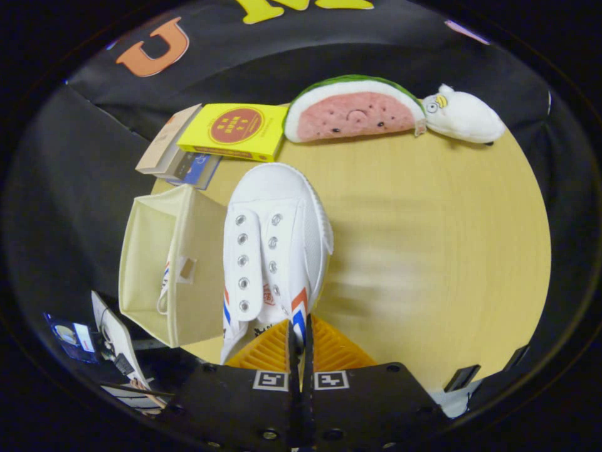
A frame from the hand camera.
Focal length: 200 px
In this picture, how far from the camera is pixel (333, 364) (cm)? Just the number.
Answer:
7.3
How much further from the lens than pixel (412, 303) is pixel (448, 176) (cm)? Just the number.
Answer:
3.6
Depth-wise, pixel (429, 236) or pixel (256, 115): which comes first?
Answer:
pixel (429, 236)
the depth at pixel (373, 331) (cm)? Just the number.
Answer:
19.4
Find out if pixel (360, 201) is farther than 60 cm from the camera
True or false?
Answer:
False.
